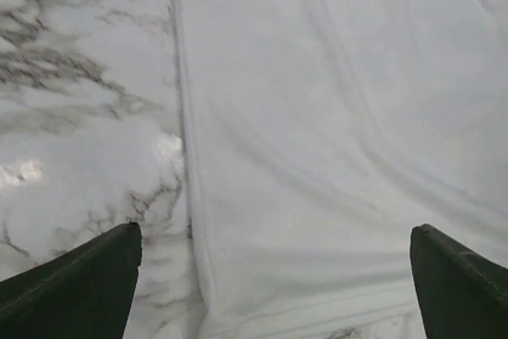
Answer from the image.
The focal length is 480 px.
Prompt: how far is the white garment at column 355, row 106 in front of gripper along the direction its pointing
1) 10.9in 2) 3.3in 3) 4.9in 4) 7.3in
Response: 4

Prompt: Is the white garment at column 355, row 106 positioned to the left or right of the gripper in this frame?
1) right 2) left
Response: 1

